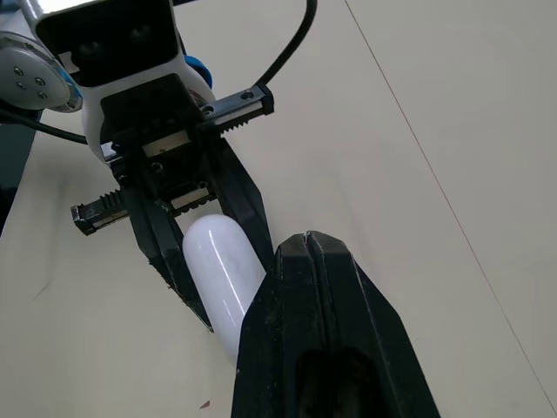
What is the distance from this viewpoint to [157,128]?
0.136 meters

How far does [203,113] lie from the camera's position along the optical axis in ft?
0.470

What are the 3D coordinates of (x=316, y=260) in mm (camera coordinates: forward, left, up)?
(75, -8, -11)

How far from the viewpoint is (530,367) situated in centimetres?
23.6

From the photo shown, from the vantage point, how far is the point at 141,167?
0.140 metres

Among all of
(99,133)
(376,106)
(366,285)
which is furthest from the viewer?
(376,106)

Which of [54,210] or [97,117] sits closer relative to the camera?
[97,117]

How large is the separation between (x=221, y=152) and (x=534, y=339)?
0.262 m

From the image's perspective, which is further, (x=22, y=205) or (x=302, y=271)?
(x=22, y=205)

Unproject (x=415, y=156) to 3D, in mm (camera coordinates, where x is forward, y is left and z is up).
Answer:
(329, -132, 52)

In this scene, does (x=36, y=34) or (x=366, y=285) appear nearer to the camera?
(x=366, y=285)

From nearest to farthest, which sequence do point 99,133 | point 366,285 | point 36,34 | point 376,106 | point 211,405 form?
point 366,285
point 36,34
point 99,133
point 211,405
point 376,106

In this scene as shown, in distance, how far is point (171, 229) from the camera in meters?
0.126

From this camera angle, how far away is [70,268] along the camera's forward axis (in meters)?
0.261

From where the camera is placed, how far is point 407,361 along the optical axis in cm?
6.0

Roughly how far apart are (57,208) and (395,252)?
287 mm

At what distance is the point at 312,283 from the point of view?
69mm

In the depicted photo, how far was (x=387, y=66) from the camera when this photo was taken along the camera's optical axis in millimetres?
396

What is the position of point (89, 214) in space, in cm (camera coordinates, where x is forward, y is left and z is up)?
(14.7, 8.2, -0.2)

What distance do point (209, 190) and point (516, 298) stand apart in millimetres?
251

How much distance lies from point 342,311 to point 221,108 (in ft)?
0.367

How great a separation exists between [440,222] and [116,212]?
0.255 metres

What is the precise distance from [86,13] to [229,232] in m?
0.079
